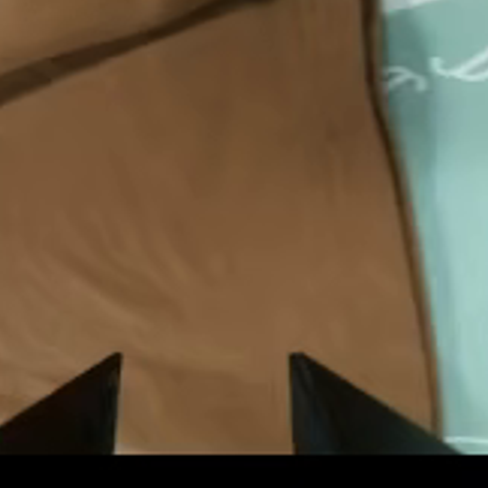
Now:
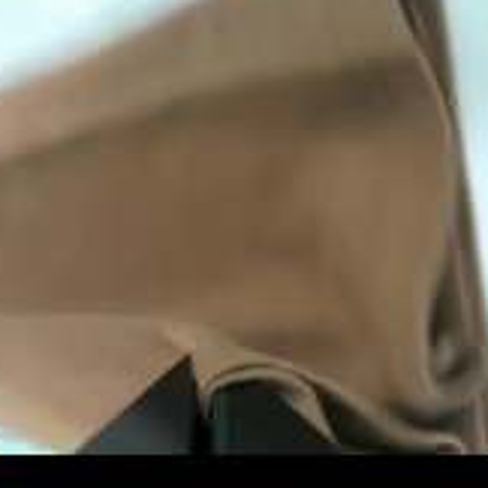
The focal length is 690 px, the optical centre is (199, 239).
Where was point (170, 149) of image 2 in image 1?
out of view
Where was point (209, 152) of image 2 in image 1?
out of view
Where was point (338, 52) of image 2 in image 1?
out of view
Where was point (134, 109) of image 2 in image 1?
out of view
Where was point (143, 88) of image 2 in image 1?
out of view
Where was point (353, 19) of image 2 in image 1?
out of view
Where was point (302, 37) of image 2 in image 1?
out of view
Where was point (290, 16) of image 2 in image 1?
out of view
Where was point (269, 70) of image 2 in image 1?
out of view
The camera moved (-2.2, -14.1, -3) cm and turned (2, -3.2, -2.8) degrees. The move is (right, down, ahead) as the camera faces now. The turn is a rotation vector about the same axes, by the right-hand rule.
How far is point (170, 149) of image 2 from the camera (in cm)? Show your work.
In image 1: out of view, so can't triangulate
Depth by eye ≈ 26.6 cm
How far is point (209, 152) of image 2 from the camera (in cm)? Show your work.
In image 1: out of view, so can't triangulate
Depth by eye ≈ 25.8 cm
